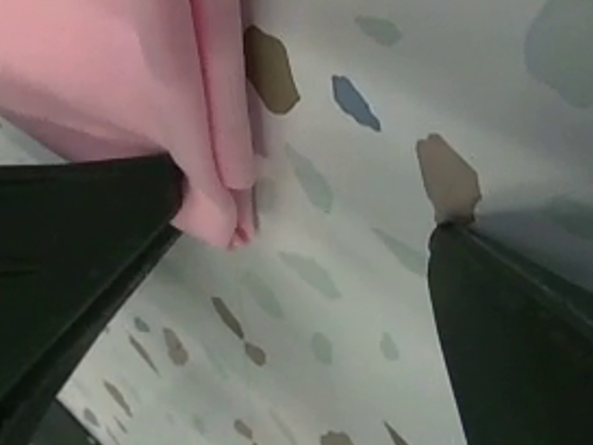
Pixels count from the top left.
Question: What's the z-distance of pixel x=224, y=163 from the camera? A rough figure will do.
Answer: It's roughly 0.18 m from the lens.

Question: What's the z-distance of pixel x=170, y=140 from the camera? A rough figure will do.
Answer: Roughly 0.18 m from the viewpoint.

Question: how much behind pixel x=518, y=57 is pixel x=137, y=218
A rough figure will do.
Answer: 0.07 m farther.

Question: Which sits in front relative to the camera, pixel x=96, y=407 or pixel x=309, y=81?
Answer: It looks like pixel x=309, y=81 is nearer.

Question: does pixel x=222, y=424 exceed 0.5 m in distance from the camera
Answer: No.

